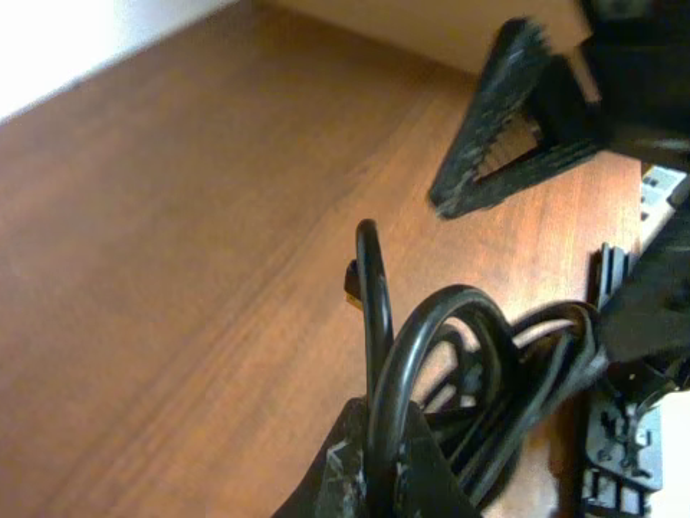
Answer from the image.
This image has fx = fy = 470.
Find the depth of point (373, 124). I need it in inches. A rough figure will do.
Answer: From where the picture was taken, point (373, 124) is about 28 in away.
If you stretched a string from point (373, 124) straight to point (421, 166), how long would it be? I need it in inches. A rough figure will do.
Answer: In the real scene, point (373, 124) and point (421, 166) are separated by 4 in, point to point.
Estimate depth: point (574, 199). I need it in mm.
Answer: Relative to the camera, point (574, 199) sits at a depth of 654 mm.
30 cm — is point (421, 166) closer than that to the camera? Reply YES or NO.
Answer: NO
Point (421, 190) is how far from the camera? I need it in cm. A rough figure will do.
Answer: Point (421, 190) is at a depth of 62 cm.
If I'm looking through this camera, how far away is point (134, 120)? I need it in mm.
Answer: The range from the camera to point (134, 120) is 641 mm.
